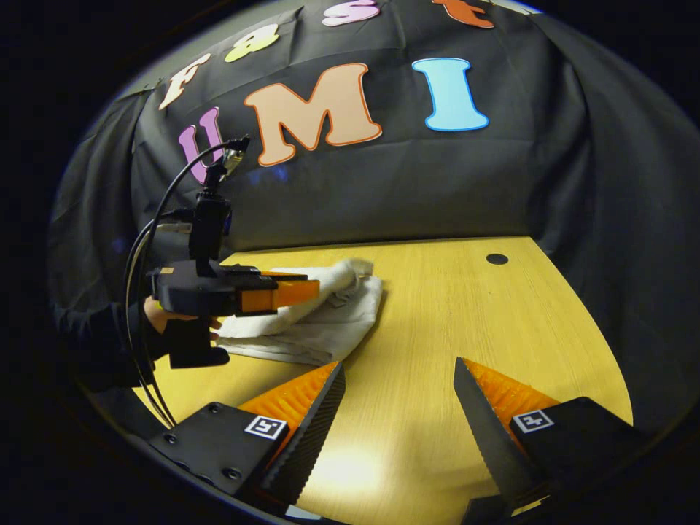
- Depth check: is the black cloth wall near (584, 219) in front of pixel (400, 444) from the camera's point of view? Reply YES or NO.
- NO.
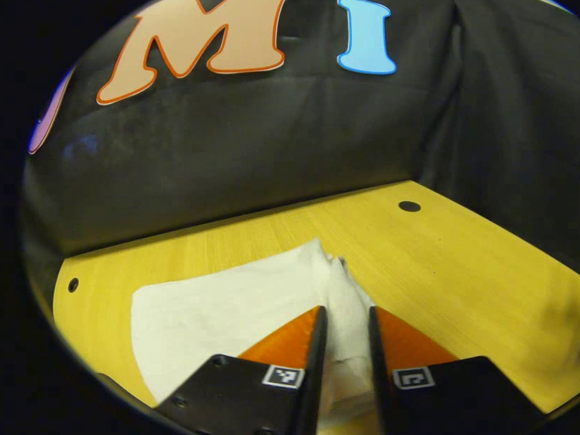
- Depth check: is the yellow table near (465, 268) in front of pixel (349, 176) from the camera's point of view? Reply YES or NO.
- YES.
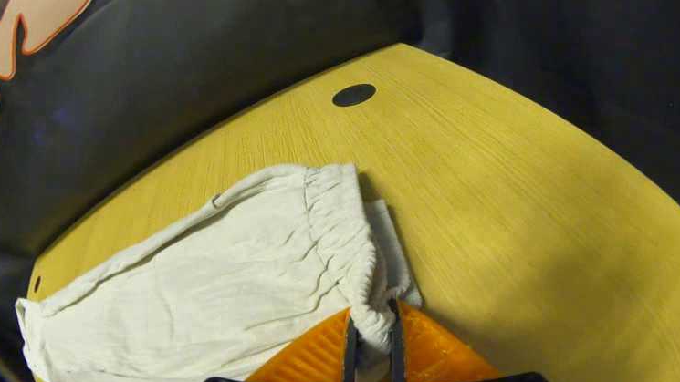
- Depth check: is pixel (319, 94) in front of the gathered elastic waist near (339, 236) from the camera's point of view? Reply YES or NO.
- NO.
